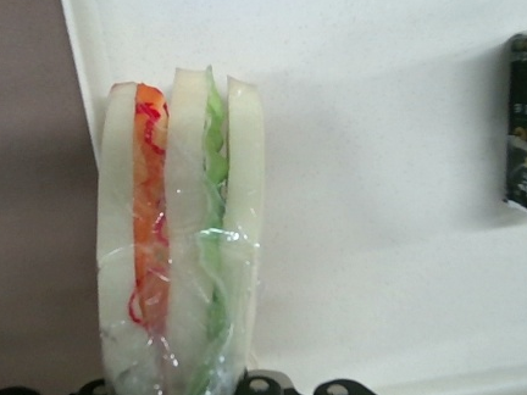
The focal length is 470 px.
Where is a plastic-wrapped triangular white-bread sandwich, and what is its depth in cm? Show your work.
Location: (181, 165)
Edges: (99, 273), (256, 276)
Size in the image = sqrt((256 - 99)^2 + (276 - 273)^2) = 157 px
True size: about 4.3 cm
Depth = focal length * true size / size in the image = 470 * 4.3 / 157 = 12.9 cm
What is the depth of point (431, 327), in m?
0.231
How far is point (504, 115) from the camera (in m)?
0.208
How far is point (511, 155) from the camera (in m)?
0.202
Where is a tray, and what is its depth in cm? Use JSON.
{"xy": [367, 11], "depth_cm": 19.6}
